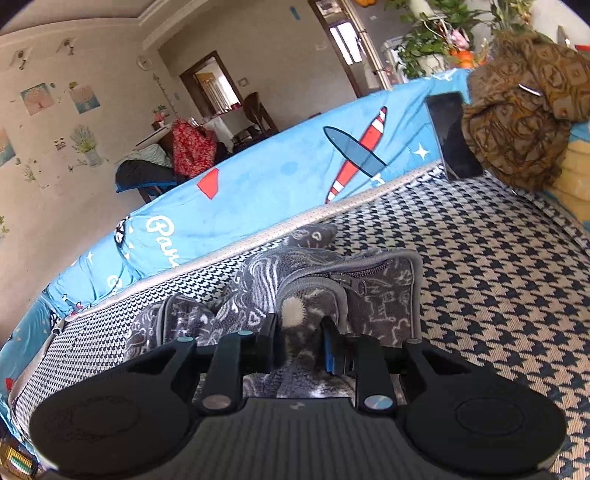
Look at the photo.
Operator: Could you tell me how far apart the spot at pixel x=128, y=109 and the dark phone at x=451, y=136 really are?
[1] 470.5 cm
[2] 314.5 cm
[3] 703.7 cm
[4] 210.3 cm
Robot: 2
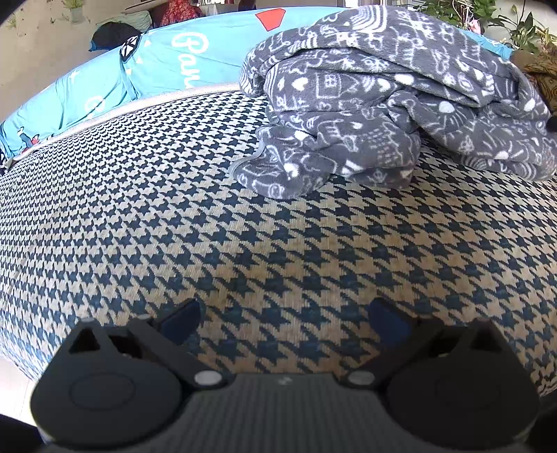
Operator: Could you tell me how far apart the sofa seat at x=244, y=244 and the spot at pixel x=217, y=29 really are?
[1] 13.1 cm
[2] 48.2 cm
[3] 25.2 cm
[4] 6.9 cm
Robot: 2
